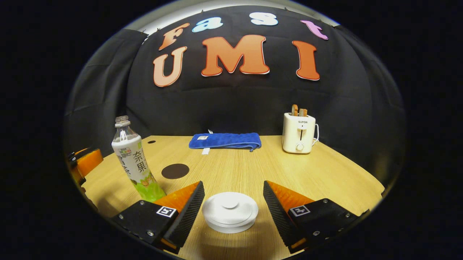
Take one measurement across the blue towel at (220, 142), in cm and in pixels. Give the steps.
Actual size ≈ 35.5 cm
Opposite edges: (189, 143), (260, 141)
Size in the image = sqrt((260 - 189)^2 + (143 - 141)^2) = 71 px
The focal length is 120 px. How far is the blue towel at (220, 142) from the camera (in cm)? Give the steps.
Distance = focal length * actual size / size in the image = 120 * 35.5 / 71 = 60.0 cm
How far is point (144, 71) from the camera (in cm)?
55.3
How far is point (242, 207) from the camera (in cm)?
13.0
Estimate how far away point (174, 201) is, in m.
0.085
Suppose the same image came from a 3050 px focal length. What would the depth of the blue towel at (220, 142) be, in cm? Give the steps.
Distance = focal length * actual size / size in the image = 3050 * 35.5 / 71 = 1525.0 cm
